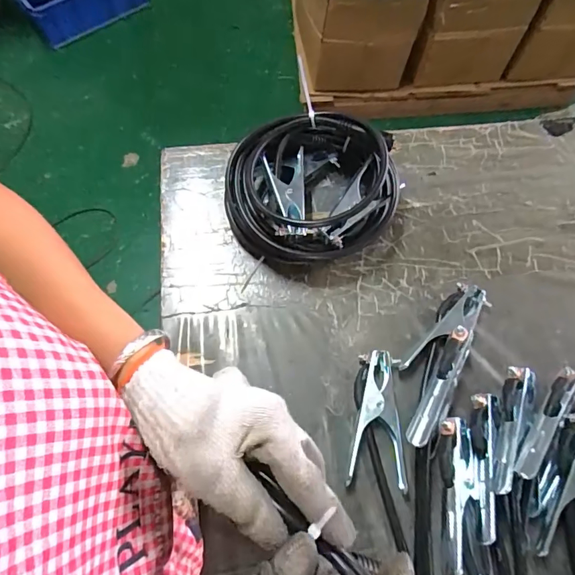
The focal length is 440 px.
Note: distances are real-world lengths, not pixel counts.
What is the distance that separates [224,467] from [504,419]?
0.325 metres

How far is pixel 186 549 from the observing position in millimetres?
343

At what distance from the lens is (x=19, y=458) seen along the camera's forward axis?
0.184 meters

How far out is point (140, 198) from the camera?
1.475m

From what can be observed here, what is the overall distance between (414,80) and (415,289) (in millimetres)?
1134

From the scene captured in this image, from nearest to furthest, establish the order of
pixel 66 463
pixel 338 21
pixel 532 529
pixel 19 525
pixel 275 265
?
pixel 19 525, pixel 66 463, pixel 532 529, pixel 275 265, pixel 338 21

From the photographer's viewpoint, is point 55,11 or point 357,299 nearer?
point 357,299

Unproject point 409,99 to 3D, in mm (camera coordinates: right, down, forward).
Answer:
(410, -638, 1463)

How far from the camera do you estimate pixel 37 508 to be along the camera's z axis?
18.9 centimetres

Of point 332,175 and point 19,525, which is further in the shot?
point 332,175

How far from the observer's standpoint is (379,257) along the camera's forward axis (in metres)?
0.542

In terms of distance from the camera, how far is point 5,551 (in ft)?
0.558

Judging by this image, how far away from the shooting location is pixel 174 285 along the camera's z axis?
0.524 m

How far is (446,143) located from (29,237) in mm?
527

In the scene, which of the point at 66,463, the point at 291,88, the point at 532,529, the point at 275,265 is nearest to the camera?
the point at 66,463

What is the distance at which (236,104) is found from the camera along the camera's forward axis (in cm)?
163.4

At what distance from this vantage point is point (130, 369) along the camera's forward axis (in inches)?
10.43

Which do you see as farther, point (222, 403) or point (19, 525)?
point (222, 403)

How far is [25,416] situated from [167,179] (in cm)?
44.3

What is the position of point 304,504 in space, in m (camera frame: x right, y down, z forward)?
(0.009, 0.124, 0.258)

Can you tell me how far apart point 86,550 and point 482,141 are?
0.625 meters

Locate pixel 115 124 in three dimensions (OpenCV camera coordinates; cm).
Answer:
(-65.8, -62.4, 163.2)

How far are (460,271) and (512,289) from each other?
6.2cm
